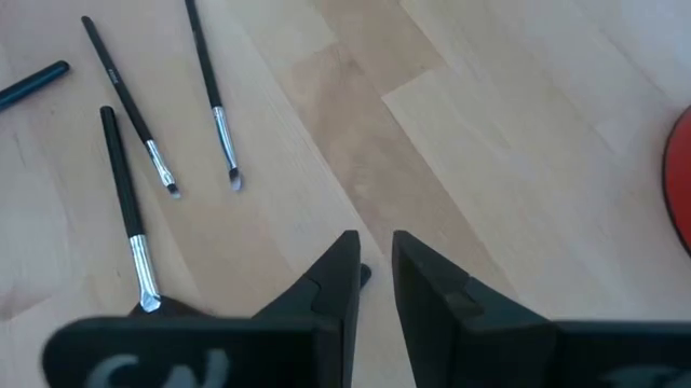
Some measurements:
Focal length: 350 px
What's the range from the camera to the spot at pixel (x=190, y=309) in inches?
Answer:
7.0 inches
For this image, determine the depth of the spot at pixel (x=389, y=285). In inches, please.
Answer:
7.1 inches
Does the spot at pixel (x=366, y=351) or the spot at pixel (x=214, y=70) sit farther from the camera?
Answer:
The spot at pixel (x=214, y=70)
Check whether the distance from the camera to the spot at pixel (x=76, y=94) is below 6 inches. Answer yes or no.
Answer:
No
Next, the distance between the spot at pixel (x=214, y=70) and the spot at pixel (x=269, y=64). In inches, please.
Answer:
1.4 inches
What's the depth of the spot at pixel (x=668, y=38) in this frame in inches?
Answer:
8.4 inches
